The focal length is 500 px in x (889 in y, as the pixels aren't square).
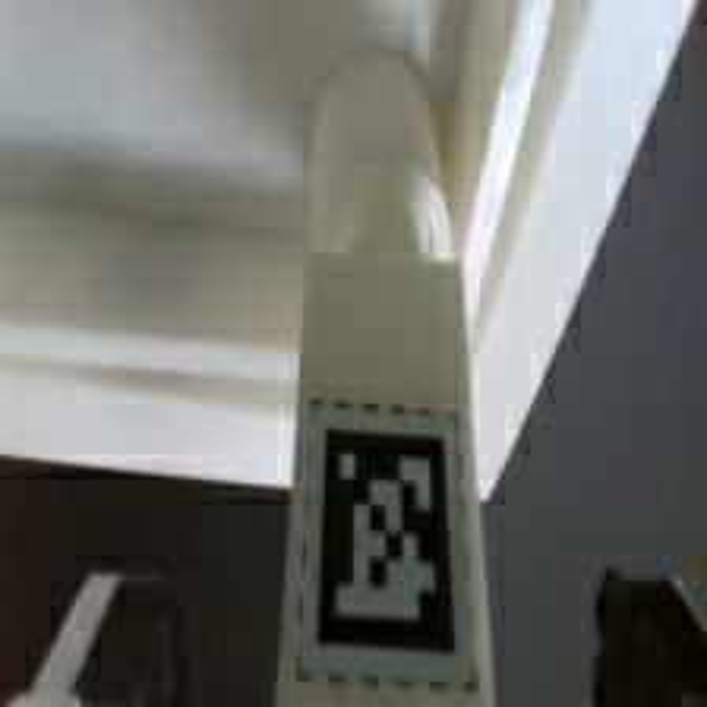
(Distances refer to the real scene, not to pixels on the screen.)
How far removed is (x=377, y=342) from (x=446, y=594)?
1.08 inches

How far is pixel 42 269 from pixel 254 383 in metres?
0.054

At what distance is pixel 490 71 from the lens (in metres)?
0.109

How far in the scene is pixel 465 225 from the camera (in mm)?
120

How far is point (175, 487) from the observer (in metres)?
0.194

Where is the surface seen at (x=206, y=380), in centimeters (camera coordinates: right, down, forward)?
(-3.9, 0.5, 12.9)

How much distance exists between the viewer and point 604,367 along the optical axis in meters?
0.183

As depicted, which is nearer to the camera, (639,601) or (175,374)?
(639,601)

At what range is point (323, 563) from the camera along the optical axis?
7.6cm

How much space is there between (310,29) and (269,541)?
0.133 metres

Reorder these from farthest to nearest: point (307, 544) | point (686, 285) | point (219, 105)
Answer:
1. point (686, 285)
2. point (219, 105)
3. point (307, 544)

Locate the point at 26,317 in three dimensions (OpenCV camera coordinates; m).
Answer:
(-0.078, -0.004, 0.118)

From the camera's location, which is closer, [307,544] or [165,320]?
[307,544]

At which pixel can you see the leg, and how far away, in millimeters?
(380, 475), 81 millimeters

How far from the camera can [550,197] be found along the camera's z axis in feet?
0.366

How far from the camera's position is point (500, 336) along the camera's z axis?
12.9cm

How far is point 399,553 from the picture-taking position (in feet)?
0.253

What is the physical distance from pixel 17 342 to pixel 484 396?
0.388ft
